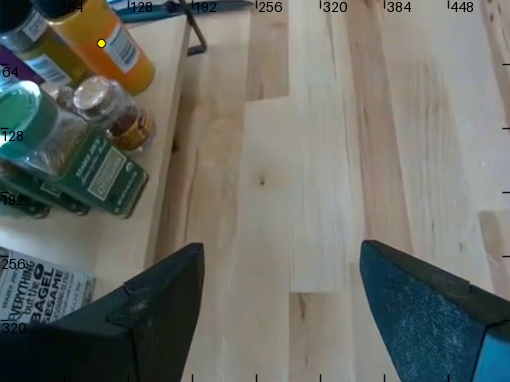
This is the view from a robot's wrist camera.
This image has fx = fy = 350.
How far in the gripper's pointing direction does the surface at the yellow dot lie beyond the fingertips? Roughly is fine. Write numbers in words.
Two hundred three millimetres
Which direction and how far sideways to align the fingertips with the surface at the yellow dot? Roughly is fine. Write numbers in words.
One hundred twenty-seven millimetres to the left
